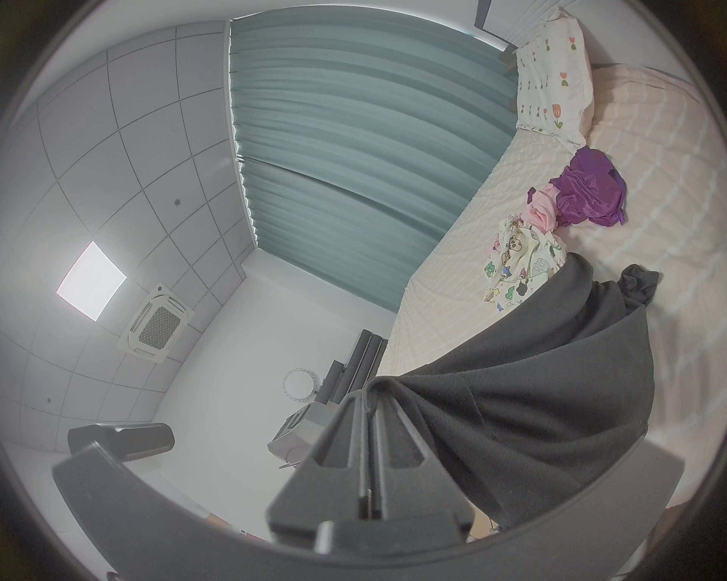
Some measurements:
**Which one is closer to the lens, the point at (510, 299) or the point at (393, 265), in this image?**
The point at (510, 299).

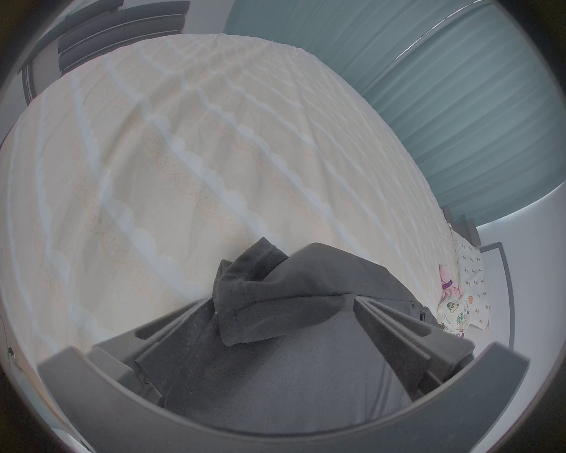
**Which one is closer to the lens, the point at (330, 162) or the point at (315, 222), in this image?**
The point at (315, 222).

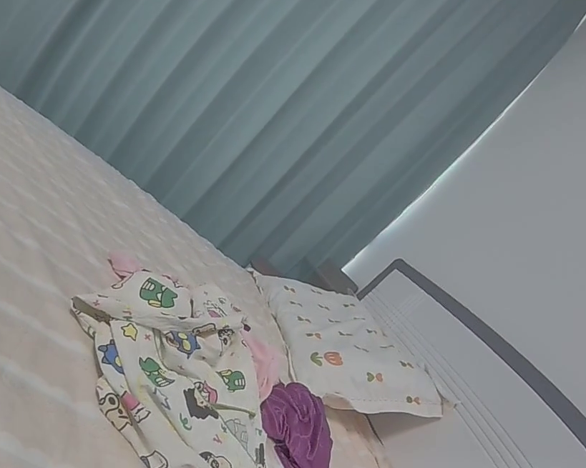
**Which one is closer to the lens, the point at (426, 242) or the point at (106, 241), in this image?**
The point at (106, 241).

